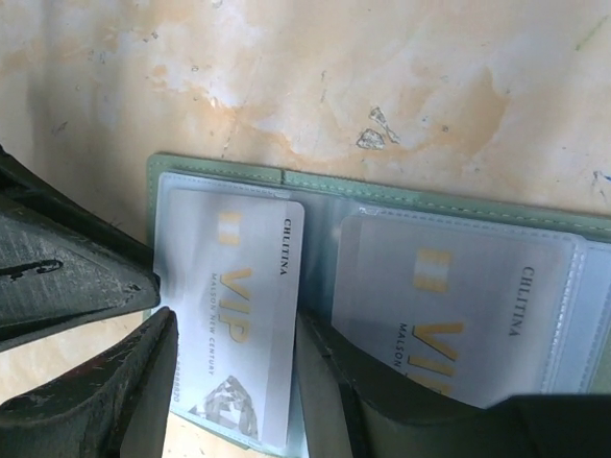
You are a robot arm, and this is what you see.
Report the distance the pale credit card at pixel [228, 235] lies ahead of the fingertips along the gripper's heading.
2.6 cm
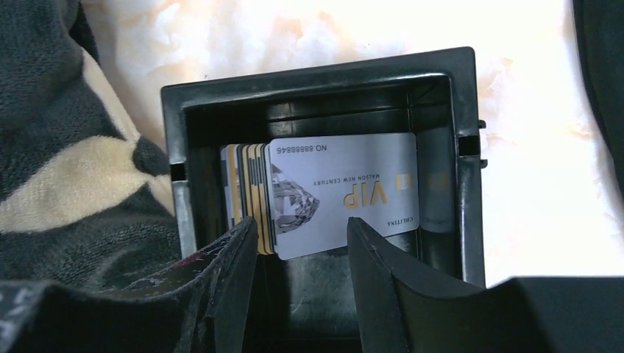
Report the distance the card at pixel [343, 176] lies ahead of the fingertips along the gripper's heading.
2.0 cm
